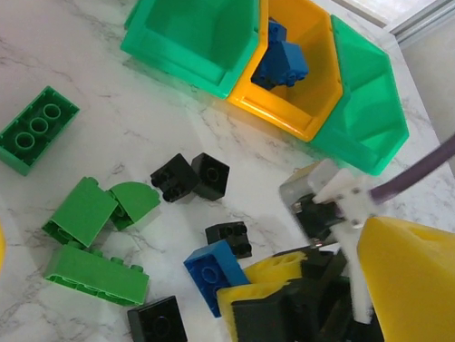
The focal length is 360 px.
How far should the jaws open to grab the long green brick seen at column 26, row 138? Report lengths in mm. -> roughly 31 millimeters
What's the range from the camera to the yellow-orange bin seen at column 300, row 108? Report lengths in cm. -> The depth is 43.3 centimeters.
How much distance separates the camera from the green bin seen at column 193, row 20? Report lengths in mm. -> Roughly 443 millimeters from the viewpoint.
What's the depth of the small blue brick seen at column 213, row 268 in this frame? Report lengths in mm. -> Maybe 257 millimeters.
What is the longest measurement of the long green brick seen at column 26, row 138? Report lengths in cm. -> 6.5 centimeters end to end.
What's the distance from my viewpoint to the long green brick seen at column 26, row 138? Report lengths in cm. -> 25.6 centimeters from the camera.
